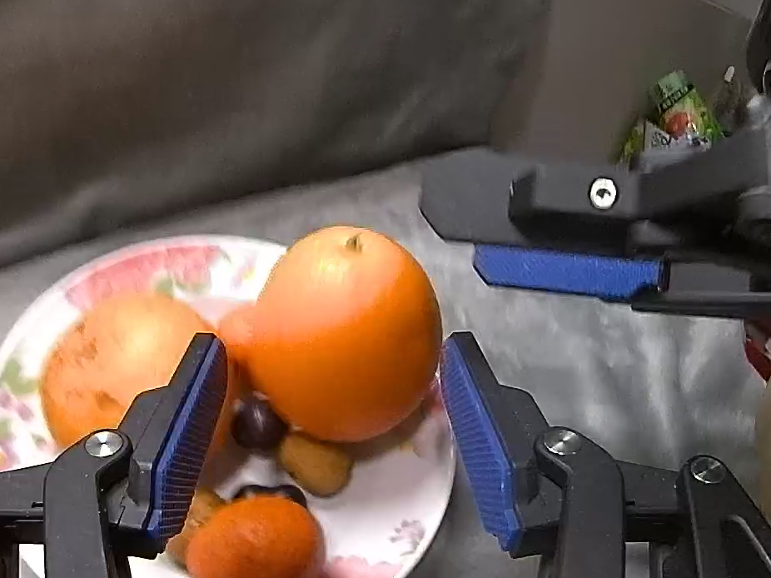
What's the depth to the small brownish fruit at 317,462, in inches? 6.5 in
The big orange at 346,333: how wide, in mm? 68 mm
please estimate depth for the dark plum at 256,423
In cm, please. 17.8 cm
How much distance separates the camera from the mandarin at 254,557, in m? 0.111 m
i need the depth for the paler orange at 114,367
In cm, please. 14.1 cm
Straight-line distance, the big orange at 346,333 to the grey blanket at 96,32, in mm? 175 mm
